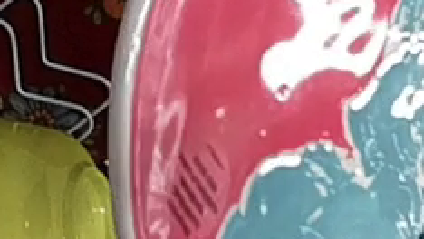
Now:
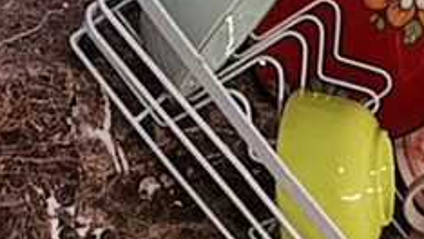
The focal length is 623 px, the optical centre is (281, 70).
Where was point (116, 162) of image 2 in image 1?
out of view
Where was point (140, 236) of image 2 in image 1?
out of view
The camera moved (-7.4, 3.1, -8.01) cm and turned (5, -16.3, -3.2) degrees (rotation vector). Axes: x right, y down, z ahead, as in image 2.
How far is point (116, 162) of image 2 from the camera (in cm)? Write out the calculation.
Match in image 1: out of view, so can't triangulate
Depth ≈ 36.5 cm
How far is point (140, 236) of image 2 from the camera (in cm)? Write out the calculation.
Match in image 1: out of view, so can't triangulate
Depth ≈ 35.4 cm
